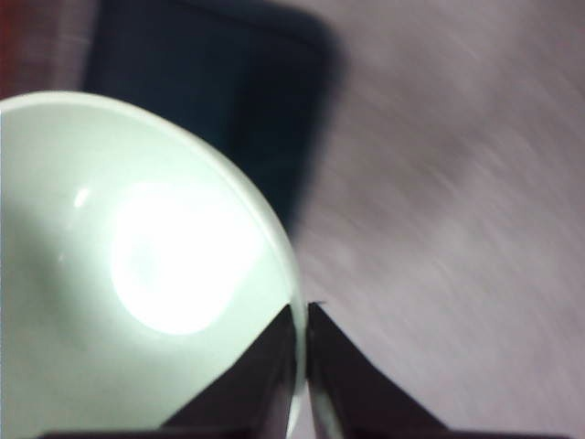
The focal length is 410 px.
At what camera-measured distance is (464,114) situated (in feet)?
0.741

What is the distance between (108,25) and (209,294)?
19.8 cm

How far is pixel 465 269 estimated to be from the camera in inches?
9.21

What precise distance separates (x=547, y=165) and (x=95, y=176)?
0.217 m

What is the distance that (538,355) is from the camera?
0.231m

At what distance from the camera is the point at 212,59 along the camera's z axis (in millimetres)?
249

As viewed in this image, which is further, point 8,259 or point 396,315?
point 396,315

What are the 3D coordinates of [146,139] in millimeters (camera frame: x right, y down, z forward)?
(-51, -26, 137)

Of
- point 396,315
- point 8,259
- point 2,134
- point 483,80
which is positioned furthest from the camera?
point 396,315

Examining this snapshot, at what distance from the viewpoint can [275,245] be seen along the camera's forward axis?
11.4 cm

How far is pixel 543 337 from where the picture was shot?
9.02 inches

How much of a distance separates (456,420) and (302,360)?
0.179 metres

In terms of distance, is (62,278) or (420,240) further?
(420,240)

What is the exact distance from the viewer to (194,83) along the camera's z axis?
0.831 feet

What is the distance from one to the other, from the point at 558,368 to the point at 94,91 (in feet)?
1.057

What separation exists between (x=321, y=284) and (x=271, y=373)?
16.9 cm

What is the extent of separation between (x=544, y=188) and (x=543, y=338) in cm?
8.3

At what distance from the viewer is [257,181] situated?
25.1cm

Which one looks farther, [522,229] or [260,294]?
[522,229]

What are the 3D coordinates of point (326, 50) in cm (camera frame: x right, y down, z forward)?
(1.5, -9.3, 23.0)

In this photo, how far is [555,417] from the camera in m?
0.232

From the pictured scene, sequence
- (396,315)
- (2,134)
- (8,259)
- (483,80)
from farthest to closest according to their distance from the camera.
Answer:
1. (396,315)
2. (483,80)
3. (8,259)
4. (2,134)

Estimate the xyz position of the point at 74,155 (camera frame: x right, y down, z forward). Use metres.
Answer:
(-0.078, -0.022, 0.143)
